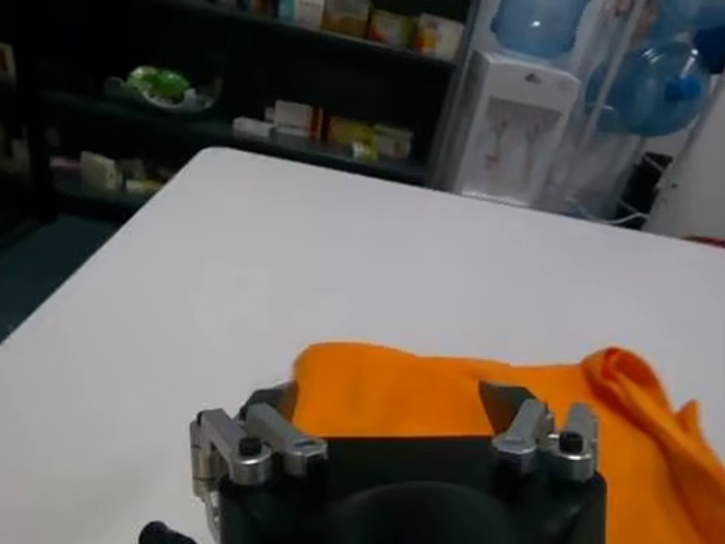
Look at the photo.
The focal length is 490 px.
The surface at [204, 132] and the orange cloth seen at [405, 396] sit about 158.9cm from each other.
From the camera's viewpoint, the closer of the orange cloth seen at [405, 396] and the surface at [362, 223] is the orange cloth seen at [405, 396].
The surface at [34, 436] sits 24.5cm from the camera.
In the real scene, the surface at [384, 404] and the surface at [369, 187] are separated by 37.4cm, point to point.
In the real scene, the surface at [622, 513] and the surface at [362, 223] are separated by 35.4cm, point to point.
